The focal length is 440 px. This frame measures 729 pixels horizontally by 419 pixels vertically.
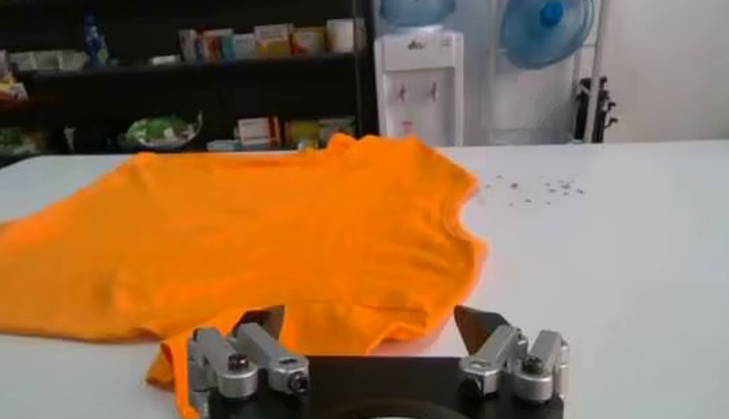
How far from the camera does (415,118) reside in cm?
162.3

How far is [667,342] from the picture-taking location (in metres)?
0.287

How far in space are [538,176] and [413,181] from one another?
15.0cm

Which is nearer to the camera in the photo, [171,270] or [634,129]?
[171,270]

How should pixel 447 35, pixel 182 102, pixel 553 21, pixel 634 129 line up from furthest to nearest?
pixel 182 102 → pixel 634 129 → pixel 447 35 → pixel 553 21

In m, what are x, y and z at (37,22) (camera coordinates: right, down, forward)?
(-1.578, -0.901, 2.065)

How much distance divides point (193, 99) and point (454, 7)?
1260mm

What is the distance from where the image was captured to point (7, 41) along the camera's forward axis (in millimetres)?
2137

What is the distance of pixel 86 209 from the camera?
1.847ft

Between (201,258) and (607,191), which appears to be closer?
(201,258)

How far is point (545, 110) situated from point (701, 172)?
4.742ft

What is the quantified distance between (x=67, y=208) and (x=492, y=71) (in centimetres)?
140.1

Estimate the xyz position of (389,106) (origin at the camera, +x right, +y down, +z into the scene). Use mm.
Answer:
(88, -370, 1599)

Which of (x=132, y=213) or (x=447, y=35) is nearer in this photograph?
(x=132, y=213)

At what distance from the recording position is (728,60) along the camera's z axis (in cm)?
170.5

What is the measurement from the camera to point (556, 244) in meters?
0.403

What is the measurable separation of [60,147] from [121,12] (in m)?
0.669

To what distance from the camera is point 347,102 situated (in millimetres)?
1954

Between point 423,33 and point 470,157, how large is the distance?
3.358 feet

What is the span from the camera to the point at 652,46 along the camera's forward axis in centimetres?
172.1

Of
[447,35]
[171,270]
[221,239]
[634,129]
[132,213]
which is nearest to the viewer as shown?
[171,270]

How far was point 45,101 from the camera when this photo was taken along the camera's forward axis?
1.764 meters

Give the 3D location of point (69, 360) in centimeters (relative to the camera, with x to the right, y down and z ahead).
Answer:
(-21.4, 10.9, 31.2)
